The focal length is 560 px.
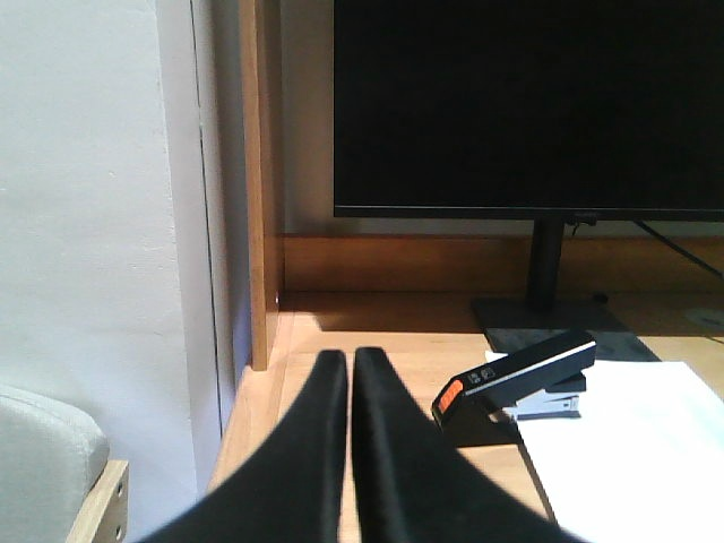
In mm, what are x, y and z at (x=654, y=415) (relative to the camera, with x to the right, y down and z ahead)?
(268, 149, 495)

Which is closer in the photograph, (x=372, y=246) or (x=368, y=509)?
(x=368, y=509)

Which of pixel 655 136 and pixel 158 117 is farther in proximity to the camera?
pixel 655 136

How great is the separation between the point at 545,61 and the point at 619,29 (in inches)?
2.92

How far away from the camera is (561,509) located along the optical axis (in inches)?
15.27

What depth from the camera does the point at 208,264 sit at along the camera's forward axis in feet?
2.093

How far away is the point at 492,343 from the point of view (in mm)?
634

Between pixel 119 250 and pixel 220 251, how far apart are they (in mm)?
157

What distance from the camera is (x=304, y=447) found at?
78 millimetres

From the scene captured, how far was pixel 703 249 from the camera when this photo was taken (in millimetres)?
790

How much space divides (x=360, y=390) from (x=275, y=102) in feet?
1.914

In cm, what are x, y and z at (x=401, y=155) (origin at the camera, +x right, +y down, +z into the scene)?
(5.5, -9.7, 59.0)

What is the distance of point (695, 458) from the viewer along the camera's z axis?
0.441m

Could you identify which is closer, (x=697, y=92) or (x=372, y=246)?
(x=697, y=92)

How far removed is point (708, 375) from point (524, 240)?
10.86 inches

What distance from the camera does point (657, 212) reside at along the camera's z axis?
0.606 meters

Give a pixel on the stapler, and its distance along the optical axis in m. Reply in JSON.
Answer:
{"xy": [516, 384], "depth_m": 0.466}

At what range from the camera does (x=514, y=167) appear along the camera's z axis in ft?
1.943
